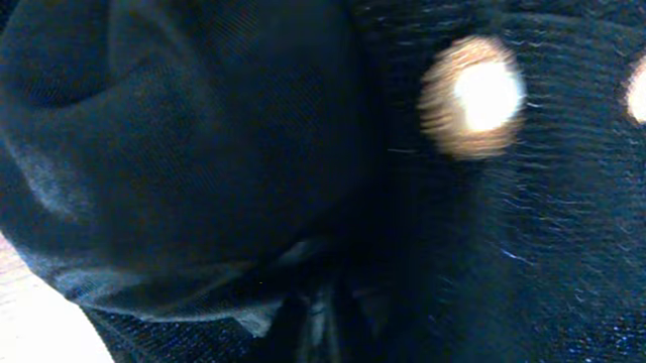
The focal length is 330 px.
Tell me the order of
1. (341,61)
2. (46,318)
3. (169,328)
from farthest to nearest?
(46,318) → (169,328) → (341,61)

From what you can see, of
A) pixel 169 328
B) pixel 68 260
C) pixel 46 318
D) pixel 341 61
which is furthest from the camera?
pixel 46 318

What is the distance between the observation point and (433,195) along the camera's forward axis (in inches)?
3.69

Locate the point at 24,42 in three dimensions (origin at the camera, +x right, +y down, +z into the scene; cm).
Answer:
(-8.9, -4.1, 9.8)

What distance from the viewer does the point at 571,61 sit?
3.27 inches

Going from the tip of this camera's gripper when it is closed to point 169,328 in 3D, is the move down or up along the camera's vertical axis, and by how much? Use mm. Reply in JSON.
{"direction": "down", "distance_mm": 31}

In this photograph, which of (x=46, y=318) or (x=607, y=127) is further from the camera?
(x=46, y=318)

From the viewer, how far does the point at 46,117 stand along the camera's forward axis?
9.5 cm

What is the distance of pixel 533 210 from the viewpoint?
9.6 cm

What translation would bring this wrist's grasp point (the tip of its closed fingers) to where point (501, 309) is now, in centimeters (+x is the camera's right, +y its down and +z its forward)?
(5.8, 0.6, 0.9)

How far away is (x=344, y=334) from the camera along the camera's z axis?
6.1 centimetres

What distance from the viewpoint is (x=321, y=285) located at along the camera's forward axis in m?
0.09

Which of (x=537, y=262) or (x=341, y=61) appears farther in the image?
(x=537, y=262)

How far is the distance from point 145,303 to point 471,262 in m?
0.10

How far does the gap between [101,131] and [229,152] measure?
0.126 feet

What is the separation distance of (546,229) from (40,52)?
0.16 metres

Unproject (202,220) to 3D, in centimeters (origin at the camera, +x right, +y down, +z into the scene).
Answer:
(-3.4, 1.2, 9.5)

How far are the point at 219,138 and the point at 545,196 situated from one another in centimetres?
9.5

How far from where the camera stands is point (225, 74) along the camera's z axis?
8.5 centimetres

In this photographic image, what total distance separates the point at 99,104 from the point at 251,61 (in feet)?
0.15

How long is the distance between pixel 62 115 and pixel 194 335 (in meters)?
0.10

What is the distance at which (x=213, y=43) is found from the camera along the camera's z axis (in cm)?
8.4

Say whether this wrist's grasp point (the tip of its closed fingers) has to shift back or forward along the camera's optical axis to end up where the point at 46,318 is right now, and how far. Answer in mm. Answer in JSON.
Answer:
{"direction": "forward", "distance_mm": 73}

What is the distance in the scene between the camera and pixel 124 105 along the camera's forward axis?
90 millimetres

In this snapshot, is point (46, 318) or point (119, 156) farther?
point (46, 318)

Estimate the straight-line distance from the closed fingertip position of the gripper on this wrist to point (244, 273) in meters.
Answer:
0.02

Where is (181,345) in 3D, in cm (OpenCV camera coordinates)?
(-6.3, 7.5, 14.7)
